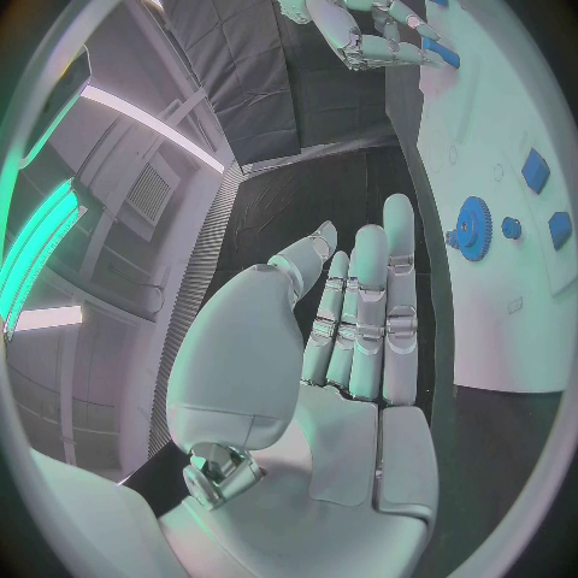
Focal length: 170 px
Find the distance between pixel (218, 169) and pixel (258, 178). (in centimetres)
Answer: 88.2 centimetres
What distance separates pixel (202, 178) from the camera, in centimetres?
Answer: 172.1 centimetres
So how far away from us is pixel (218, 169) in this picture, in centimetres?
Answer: 165.6 centimetres
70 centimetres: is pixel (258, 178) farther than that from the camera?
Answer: yes
